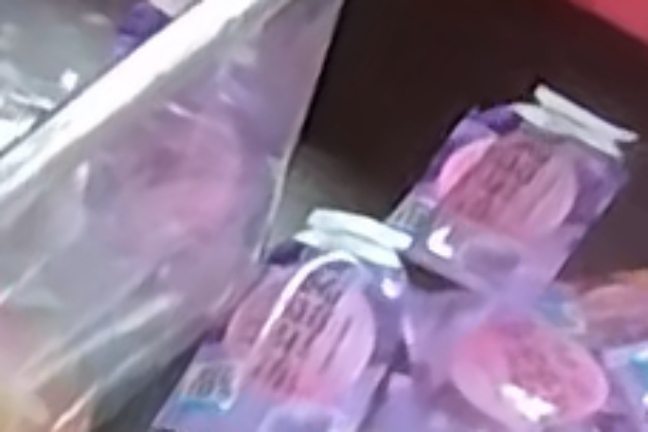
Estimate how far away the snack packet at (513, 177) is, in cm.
43.6
